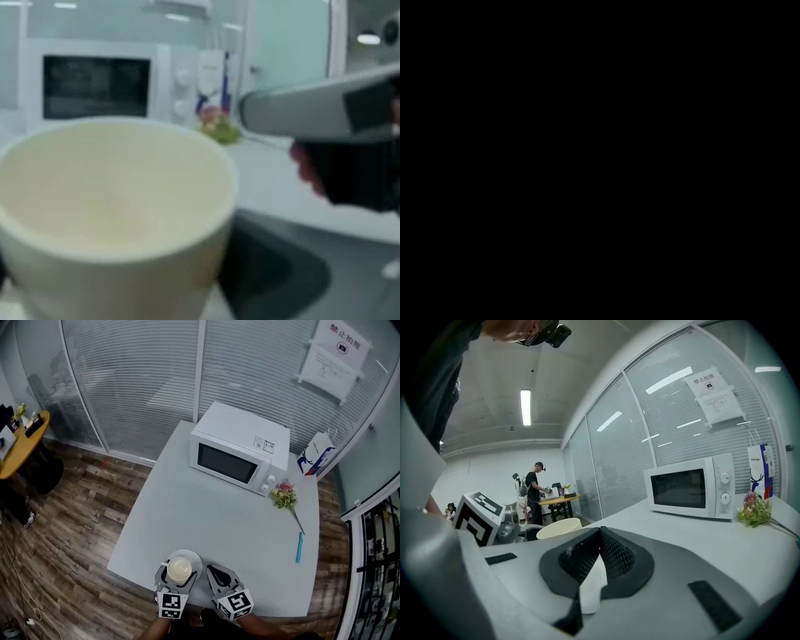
- point (278, 16) depth estimate (cm): 156.6
- nearest pick (point (153, 46), point (310, 171)): point (310, 171)
- viewer distance to point (237, 21) (cm): 108.7
